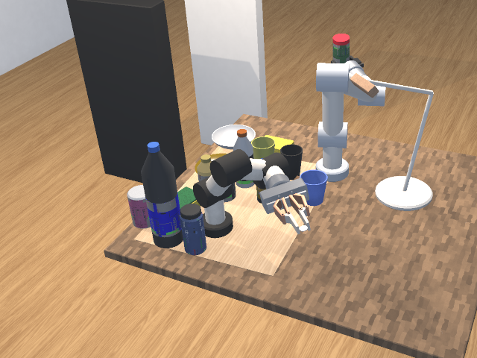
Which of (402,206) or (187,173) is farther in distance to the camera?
(187,173)

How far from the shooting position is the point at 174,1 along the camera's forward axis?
19.851ft

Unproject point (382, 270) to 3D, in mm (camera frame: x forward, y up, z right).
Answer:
(1589, -236, 373)

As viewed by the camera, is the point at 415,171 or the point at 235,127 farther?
the point at 235,127

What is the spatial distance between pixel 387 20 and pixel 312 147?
3.476m

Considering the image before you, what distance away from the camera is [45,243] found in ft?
9.820

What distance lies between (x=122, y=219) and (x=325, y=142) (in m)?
1.538

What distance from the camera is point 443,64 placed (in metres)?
4.400

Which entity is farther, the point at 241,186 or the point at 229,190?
the point at 241,186

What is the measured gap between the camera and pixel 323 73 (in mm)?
1685

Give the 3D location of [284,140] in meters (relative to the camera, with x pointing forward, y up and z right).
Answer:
(2.115, 0.132, 0.158)

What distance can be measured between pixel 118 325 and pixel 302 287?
1.204 meters

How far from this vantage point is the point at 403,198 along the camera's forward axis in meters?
1.809

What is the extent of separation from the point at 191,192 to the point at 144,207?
0.570 ft

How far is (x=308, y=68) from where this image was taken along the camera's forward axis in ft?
14.777

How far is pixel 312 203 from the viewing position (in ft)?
6.009

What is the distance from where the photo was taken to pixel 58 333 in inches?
98.42

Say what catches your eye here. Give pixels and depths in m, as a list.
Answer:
- cup (314, 186): 1.782 m
